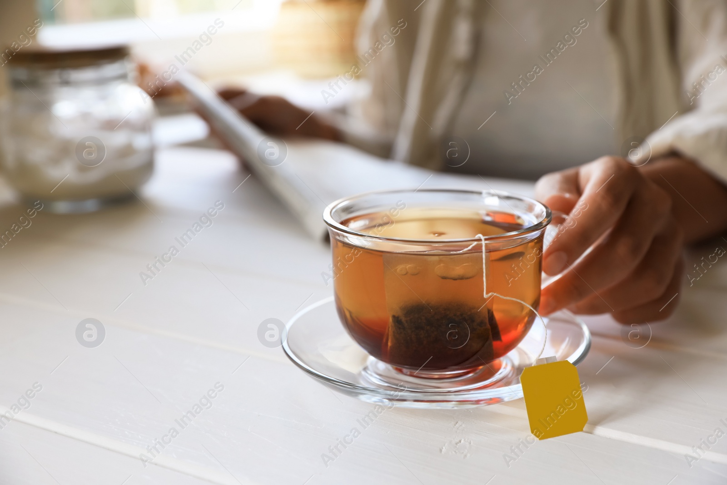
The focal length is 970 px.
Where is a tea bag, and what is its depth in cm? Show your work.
Location: (438, 310)
Edge pixels: (410, 254), (462, 363)
Apparent size = sqrt((462 - 410)^2 + (363 - 254)^2) = 121 px
Real size ≈ 5.3 cm
Distance from the camera = focal length * real size / apparent size = 970 * 5.3 / 121 = 42.5 cm
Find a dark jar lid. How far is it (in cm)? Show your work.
Location: (67, 57)
Edge pixels: (10, 60), (128, 54)
Apparent size = sqrt((128 - 10)^2 + (60 - 54)^2) = 118 px
Real size ≈ 9.0 cm
Distance from the camera = focal length * real size / apparent size = 970 * 9.0 / 118 = 74.0 cm
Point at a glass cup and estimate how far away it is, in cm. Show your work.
Location: (437, 276)
Edge pixels: (332, 274), (540, 276)
Apparent size = sqrt((540 - 332)^2 + (276 - 274)^2) = 208 px
Real size ≈ 9.3 cm
Distance from the camera = focal length * real size / apparent size = 970 * 9.3 / 208 = 43.4 cm
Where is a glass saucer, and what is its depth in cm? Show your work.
Location: (411, 390)
Edge pixels: (289, 357), (577, 364)
Apparent size = sqrt((577 - 289)^2 + (364 - 357)^2) = 288 px
Real size ≈ 13.5 cm
Distance from the camera = focal length * real size / apparent size = 970 * 13.5 / 288 = 45.5 cm
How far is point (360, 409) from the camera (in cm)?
43.6
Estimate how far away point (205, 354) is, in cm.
49.2
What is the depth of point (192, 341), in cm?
50.9
